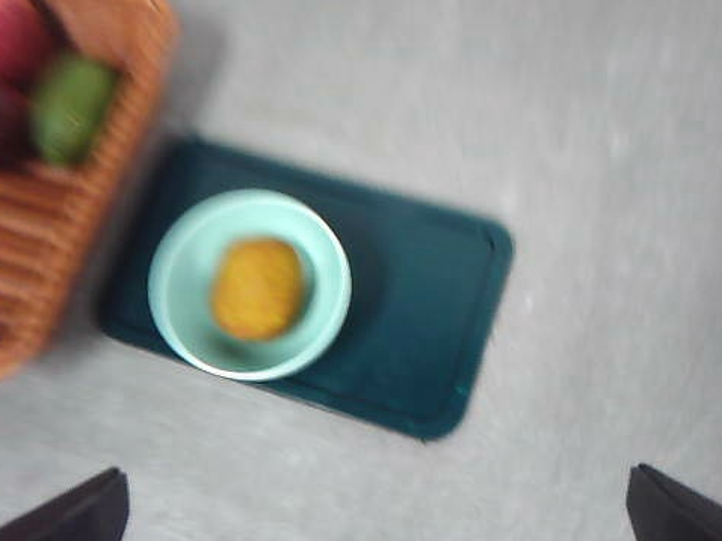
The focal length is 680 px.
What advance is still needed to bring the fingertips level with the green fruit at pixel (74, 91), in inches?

15 inches

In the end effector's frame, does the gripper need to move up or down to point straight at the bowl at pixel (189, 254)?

down

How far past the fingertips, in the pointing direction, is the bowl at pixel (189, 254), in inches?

13 inches

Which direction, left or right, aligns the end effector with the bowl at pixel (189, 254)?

left

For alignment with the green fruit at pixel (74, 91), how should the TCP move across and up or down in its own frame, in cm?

left 21 centimeters / up 5 centimeters

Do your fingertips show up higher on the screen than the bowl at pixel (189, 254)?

no

